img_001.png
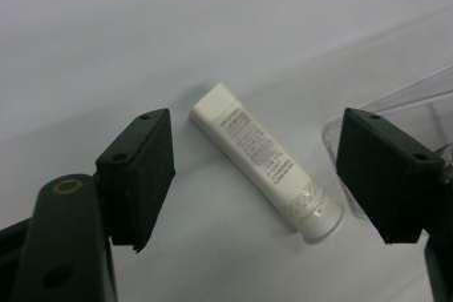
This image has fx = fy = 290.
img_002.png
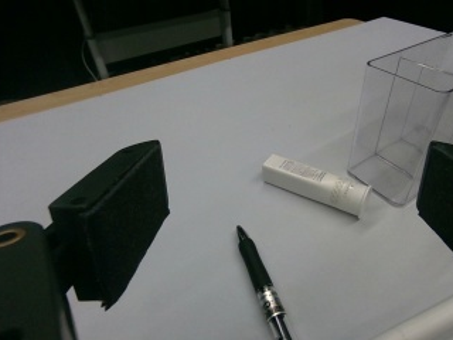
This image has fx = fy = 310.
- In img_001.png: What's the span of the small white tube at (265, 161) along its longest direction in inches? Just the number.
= 3.4
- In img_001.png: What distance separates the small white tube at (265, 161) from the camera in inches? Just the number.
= 5.2
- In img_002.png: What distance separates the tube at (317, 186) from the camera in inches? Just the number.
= 9.4
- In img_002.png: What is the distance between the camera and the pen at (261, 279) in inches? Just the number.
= 7.4
